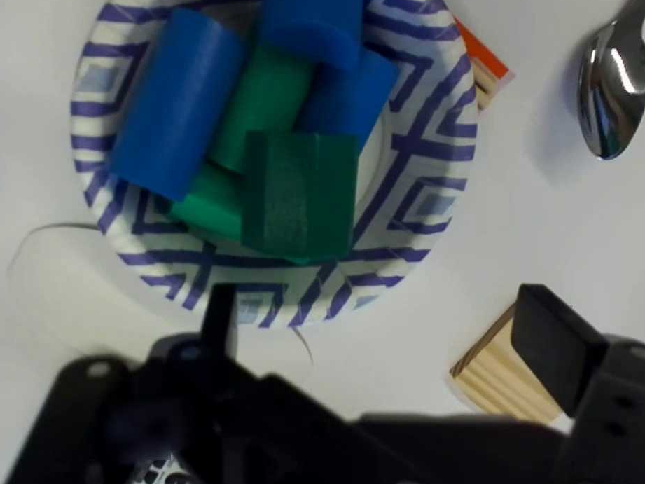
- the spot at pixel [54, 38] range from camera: 195 mm
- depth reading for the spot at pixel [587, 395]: 99 mm
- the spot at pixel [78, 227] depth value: 221 mm
